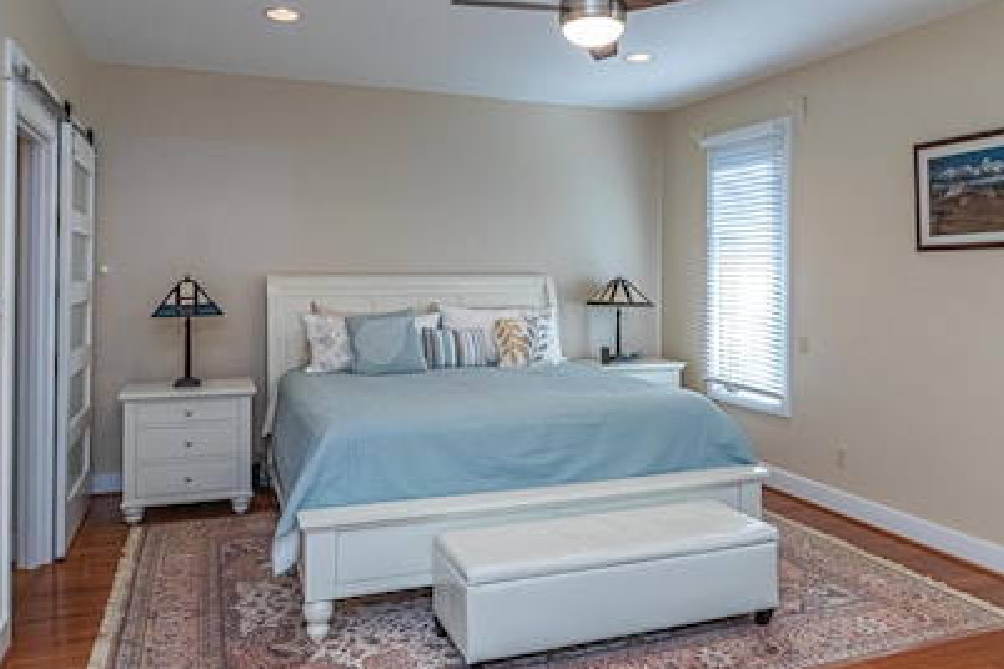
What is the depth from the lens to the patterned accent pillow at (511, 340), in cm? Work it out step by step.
Opposite edges: (511, 315), (511, 367)
Real size across the view ≈ 33.6 cm
Size in pixels = 367 - 315 = 52 px
Focal length ≈ 770 px
Depth = focal length · real size / size in pixels = 770 · 33.6 / 52 = 497.5 cm
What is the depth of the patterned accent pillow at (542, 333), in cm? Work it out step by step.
Opposite edges: (539, 309), (547, 363)
Real size across the view ≈ 36.8 cm
Size in pixels = √((547 - 539)² + (363 - 309)²) = 55 px
Depth = focal length · real size / size in pixels = 770 · 36.8 / 55 = 515.2 cm
